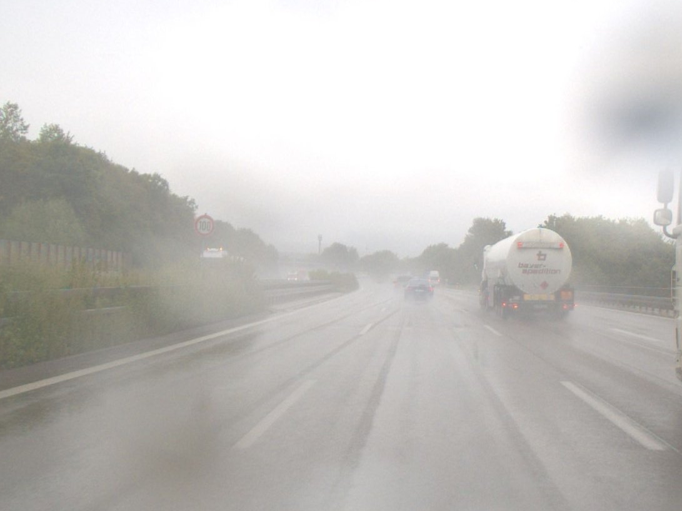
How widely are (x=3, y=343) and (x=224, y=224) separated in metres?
21.3

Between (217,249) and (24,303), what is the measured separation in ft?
62.3

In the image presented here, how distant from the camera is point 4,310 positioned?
1679 centimetres

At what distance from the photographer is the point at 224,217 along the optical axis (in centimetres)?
3647

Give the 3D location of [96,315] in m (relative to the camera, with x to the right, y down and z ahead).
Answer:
(-4.78, 1.14, 20.48)

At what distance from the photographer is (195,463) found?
35.9 metres

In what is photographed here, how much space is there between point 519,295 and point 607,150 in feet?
69.3

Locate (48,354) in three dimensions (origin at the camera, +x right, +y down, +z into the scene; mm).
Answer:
(-4740, 1547, 17074)

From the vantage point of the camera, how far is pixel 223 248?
36.5m

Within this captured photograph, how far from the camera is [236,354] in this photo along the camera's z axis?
36.3m

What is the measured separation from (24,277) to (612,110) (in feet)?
36.9

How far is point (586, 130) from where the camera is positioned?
47.9ft

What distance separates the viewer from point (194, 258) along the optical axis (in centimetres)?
3636

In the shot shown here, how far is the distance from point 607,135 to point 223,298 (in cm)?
2333

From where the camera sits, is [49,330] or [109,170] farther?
[109,170]

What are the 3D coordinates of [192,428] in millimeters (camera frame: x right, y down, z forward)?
(-5169, 5812, 36104)

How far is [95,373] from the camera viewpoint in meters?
16.5

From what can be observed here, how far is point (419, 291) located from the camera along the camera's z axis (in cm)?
5895

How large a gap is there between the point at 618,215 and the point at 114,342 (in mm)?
20290
